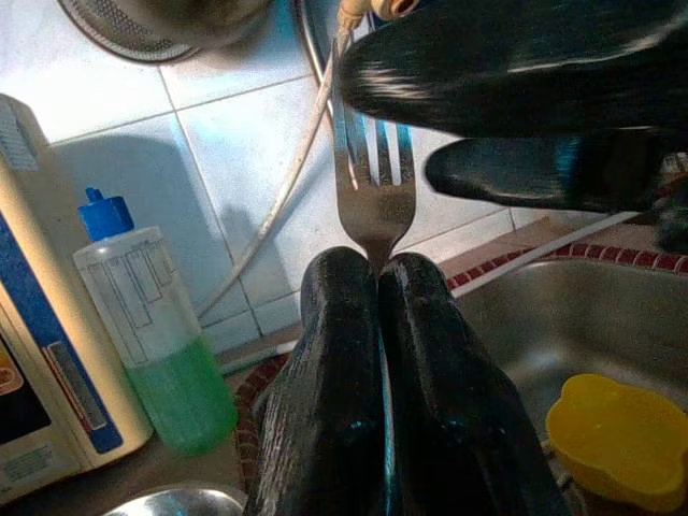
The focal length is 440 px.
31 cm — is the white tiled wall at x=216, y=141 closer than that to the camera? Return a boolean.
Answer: False
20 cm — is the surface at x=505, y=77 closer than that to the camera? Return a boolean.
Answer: True
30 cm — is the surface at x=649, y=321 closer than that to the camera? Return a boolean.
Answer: False
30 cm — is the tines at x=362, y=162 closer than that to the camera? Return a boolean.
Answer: True
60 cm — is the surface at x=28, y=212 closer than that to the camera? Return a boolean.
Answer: True
